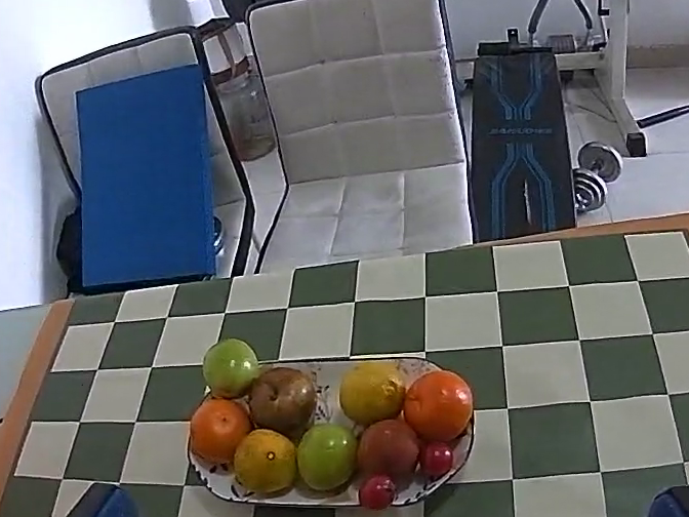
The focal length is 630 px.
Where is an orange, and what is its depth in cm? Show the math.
Position in the image: (437, 403)
Opposite edges: (414, 430), (464, 381)
Apparent size = √((464 - 414)² + (430 - 381)²) = 70 px
Real size ≈ 6.1 cm
Distance = focal length · real size / apparent size = 630 · 6.1 / 70 = 54.9 cm
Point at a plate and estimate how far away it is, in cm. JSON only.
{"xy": [323, 385], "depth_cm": 63.5}
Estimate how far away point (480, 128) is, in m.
1.872
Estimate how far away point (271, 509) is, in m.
0.566
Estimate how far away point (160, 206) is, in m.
1.198
